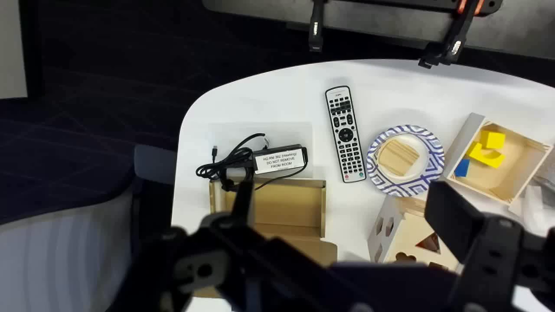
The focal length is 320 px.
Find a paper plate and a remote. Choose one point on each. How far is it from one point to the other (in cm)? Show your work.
Paper plate: pixel (405, 185), depth ≈ 67.8 cm
Remote: pixel (338, 94), depth ≈ 65.1 cm
Difference in the image plane ≈ 24.0 cm
Depth difference = 67.8 − 65.1 = 2.7 cm
Total distance = √(difference in the image plane² + depth difference²) = √(24.0² + 2.7²) = 24.2 cm
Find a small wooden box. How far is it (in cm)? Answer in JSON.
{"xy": [500, 182], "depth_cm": 65.9}
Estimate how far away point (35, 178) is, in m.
1.75
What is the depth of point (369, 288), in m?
0.08
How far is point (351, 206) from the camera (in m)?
0.73
